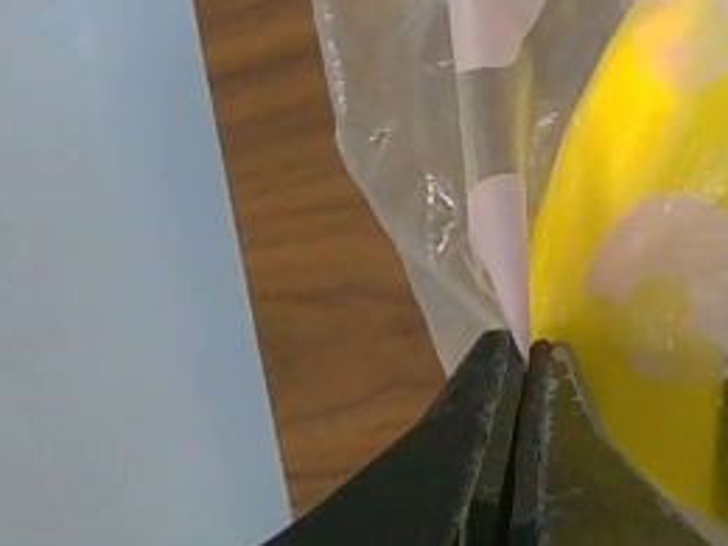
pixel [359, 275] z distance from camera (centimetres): 26.6
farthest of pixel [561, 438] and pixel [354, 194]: pixel [354, 194]
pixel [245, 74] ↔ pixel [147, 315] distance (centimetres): 7.6
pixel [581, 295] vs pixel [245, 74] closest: pixel [581, 295]
